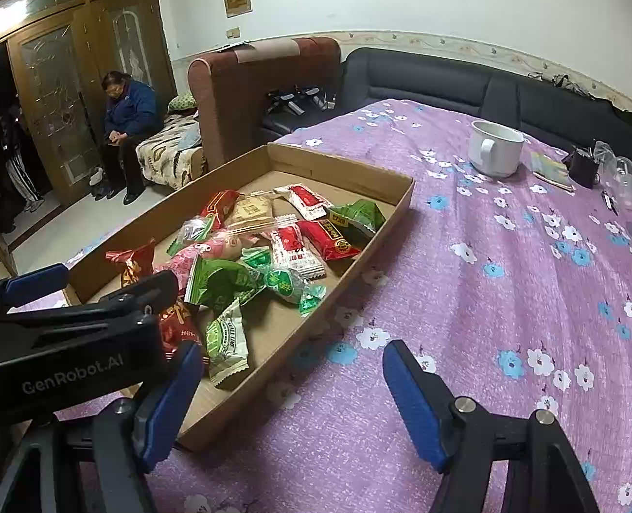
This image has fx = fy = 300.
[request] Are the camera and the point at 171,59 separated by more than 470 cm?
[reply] No
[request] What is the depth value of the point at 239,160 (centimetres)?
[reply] 35.4 cm
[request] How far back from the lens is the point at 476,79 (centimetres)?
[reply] 110.1 cm
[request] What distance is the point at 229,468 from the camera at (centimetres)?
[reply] 13.2 cm
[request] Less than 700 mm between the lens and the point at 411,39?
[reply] No
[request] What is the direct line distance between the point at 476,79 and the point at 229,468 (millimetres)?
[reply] 1603 mm
